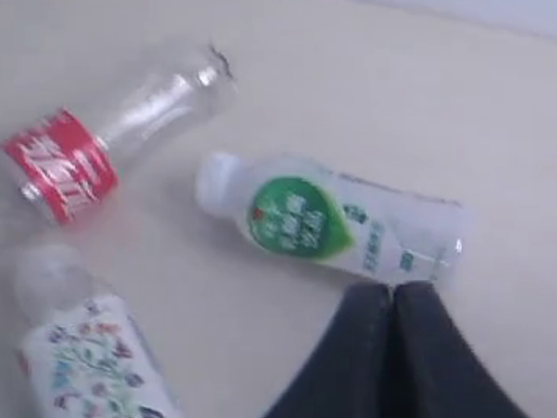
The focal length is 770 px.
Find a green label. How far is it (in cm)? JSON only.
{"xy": [293, 218], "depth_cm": 47.2}
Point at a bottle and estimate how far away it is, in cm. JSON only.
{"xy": [64, 162], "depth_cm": 50.6}
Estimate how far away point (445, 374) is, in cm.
8.8
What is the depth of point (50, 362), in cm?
40.6
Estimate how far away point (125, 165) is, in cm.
55.3
